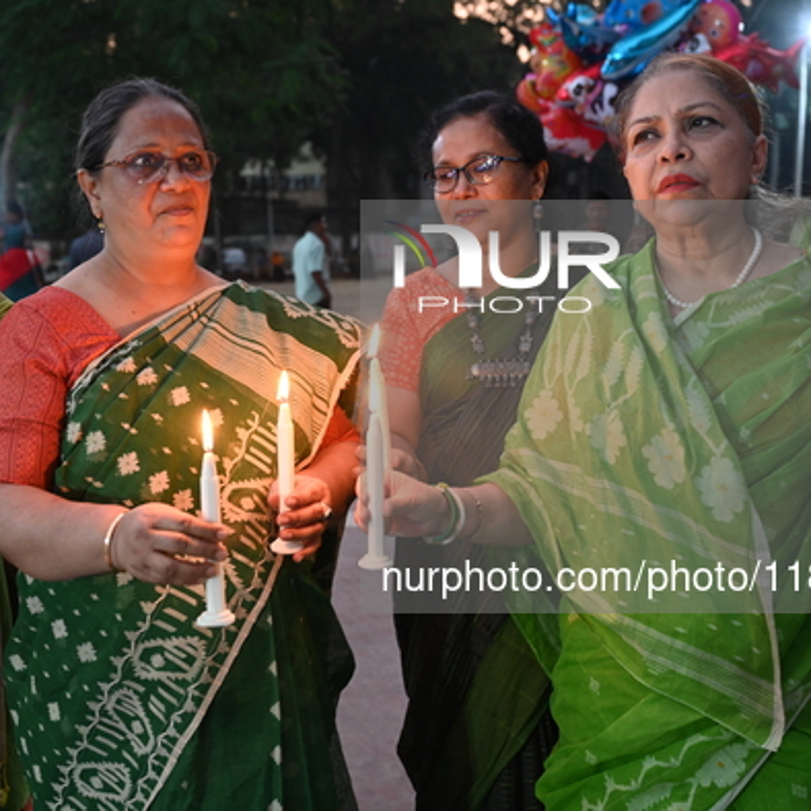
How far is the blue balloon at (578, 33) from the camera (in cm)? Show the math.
Edge pixels: (565, 6), (603, 53)
Actual span ≈ 31.2 cm
Apparent span = √((603 - 565)² + (53 - 6)²) = 60 px
Focal length ≈ 1040 px
Distance = focal length · actual span / apparent span = 1040 · 31.2 / 60 = 540.8 cm
